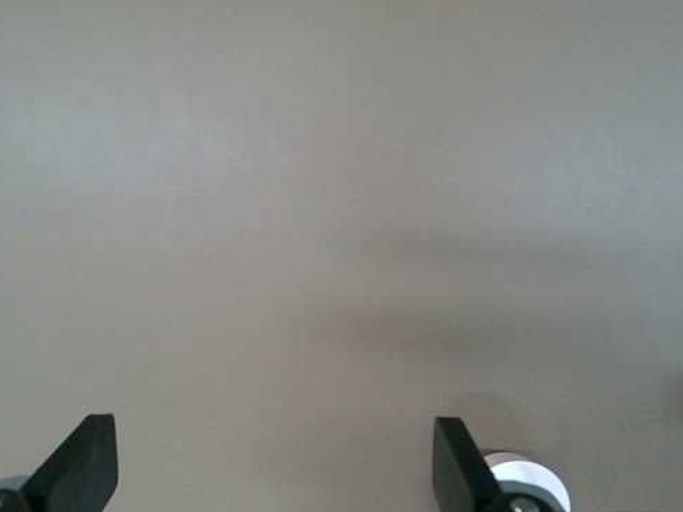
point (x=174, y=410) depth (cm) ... 60.4
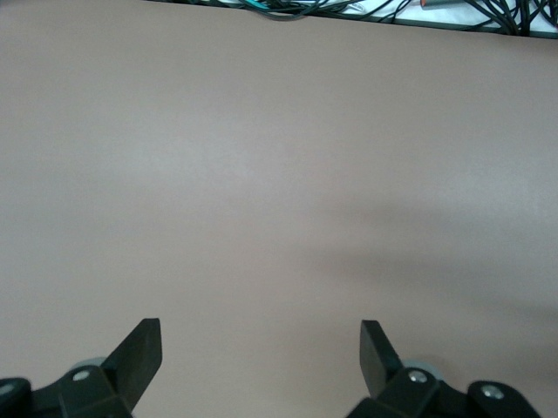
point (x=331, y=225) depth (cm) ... 57.0
